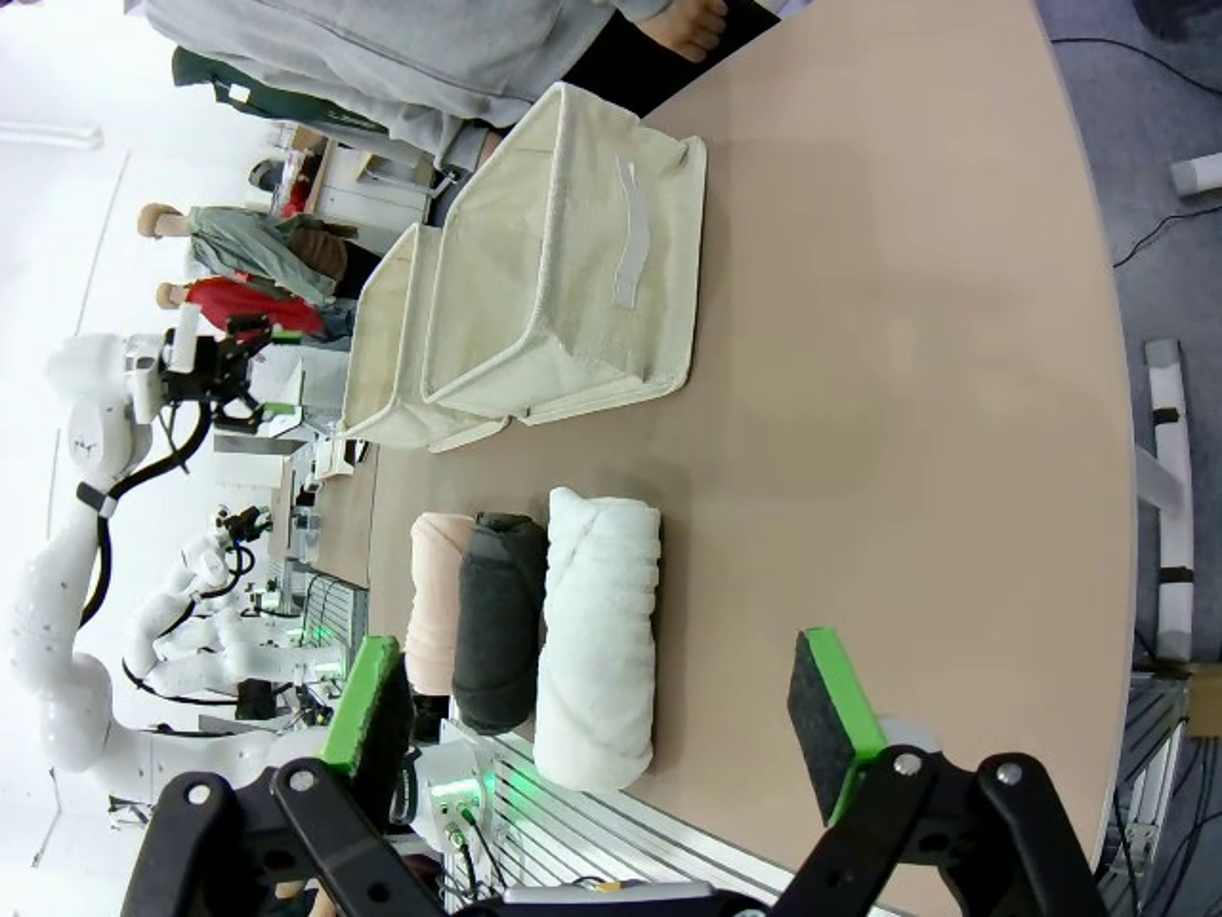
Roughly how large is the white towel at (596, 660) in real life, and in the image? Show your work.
Real span ~ 20.6 cm
Opposite edges: (592, 789), (603, 499)
Span in the image = sqrt((603 - 592)**2 + (789 - 499)**2) = 290 px
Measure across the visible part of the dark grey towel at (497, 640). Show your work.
Real span ~ 21.0 cm
Opposite edges: (491, 734), (507, 515)
Span in the image = sqrt((507 - 491)**2 + (734 - 515)**2) = 220 px
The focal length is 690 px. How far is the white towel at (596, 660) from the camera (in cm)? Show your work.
Depth = focal length * real span / span in the image = 690 * 20.6 / 290 = 49.0 cm
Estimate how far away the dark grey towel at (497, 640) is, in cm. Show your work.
Depth = focal length * real span / span in the image = 690 * 21.0 / 220 = 65.9 cm
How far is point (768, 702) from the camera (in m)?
0.404
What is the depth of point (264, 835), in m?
0.090
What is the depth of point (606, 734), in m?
0.452
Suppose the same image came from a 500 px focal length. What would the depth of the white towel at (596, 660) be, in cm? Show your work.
Depth = focal length * real span / span in the image = 500 * 20.6 / 290 = 35.5 cm
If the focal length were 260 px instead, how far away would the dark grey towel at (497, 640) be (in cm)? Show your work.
Depth = focal length * real span / span in the image = 260 * 21.0 / 220 = 24.8 cm
